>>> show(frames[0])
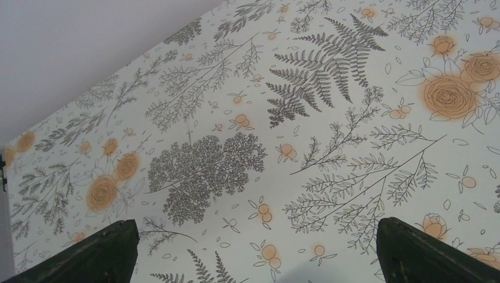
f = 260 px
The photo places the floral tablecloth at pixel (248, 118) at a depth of 271 mm.
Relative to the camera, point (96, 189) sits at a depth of 288 mm.
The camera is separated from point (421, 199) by 206 mm.
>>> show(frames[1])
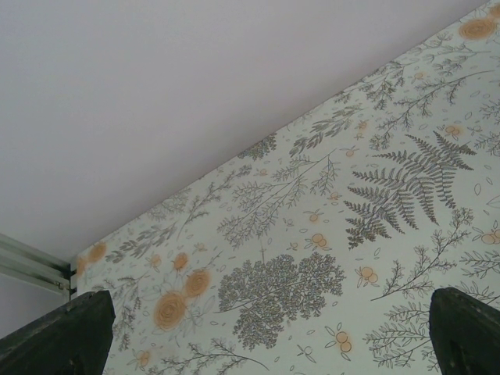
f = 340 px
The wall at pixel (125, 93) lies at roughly 368 mm from the camera.
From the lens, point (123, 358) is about 360 mm away.
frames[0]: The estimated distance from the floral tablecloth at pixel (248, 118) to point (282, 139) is 44 mm.
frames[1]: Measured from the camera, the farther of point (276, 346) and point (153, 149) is point (153, 149).
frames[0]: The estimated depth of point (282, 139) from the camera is 254 mm.
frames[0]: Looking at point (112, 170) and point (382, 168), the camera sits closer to point (382, 168).
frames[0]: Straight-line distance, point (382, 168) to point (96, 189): 299 mm.
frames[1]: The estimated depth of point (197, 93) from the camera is 395 mm.
